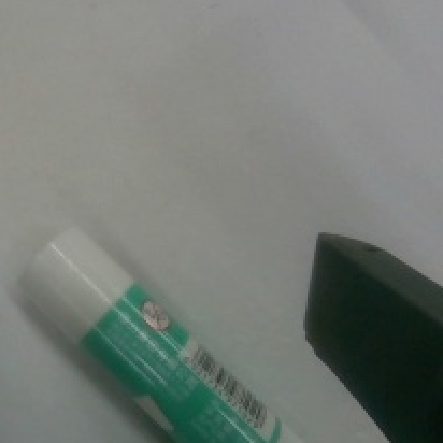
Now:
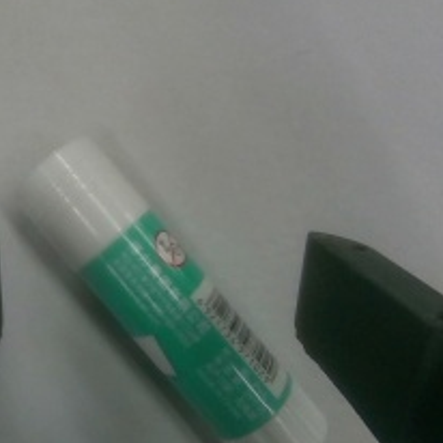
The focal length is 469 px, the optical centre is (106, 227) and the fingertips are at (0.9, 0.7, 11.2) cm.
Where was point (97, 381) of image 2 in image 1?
out of view
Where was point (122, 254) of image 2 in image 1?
[114, 324]
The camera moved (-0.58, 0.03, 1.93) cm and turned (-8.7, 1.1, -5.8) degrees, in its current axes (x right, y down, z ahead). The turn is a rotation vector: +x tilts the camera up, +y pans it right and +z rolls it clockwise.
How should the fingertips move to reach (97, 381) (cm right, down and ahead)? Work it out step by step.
Same point in image 1: out of view, so can't triangulate
Depth ≈ 13.2 cm
Right of the camera = (x - centre x) × depth / focal length = (97 - 106) × 13.2 / 469 = -0.3 cm
Down from the camera = (y - centre y) × depth / focal length = (381 - 227) × 13.2 / 469 = 4.3 cm
Offset = (right, down, depth) - fingertips = (-0.3, 4.3, 13.2) - (0.9, 0.7, 11.2) = (-1.2, 3.6, 2.0) cm
Would closing now pinch that exact spot? no
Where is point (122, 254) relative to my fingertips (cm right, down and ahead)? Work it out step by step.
Same point in image 1: (114, 324)
Lens distortion: small
Without the rotation = (114, 324) rotated by (8.7, -1.1, 5.8) degrees = (99, 251)
Shift in x = 99 - 122 = -23 px
Pixels from centre = 99 - 106 = -7 px
Depth = (focal length × move right - pixels from centre × move ahead) / shift = (469 × (-0.58) - (-7) × 1.93) / (-23) = (-272.02 - (-13.51)) / (-23) = -258.51 / (-23) = 11.2 cm
Right of the camera = (x - centre x) × depth / focal length = (122 - 106) × 11.2 / 469 = 0.4 cm
Down from the camera = (y - centre y) × depth / focal length = (254 - 227) × 11.2 / 469 = 0.6 cm
Offset = (right, down, depth) - fingertips = (0.4, 0.6, 11.2) - (0.9, 0.7, 11.2) = (-0.5, -0.1, 0.0) cm
Would closing now pinch that exact spot? yes
